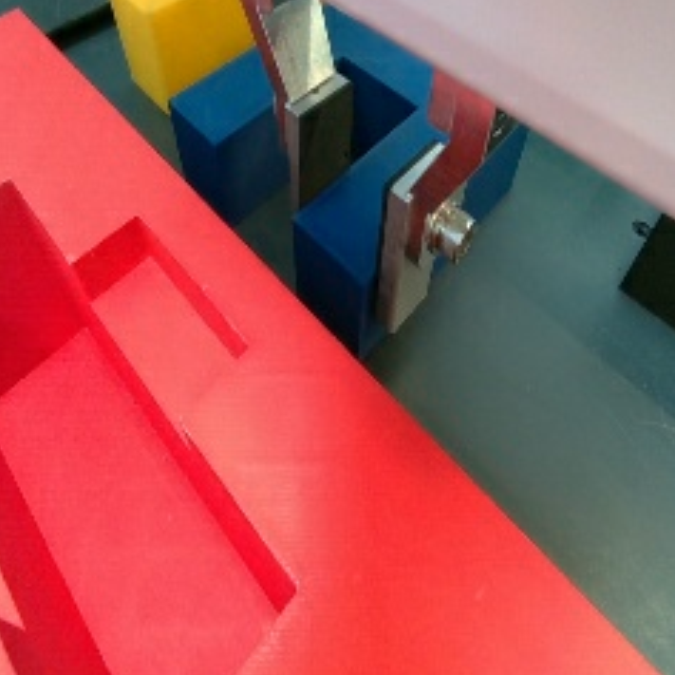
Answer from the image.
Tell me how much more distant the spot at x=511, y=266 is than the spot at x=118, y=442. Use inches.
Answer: 1.9 in
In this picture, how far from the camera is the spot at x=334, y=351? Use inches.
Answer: 3.4 in
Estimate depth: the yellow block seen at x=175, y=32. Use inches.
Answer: 7.7 in
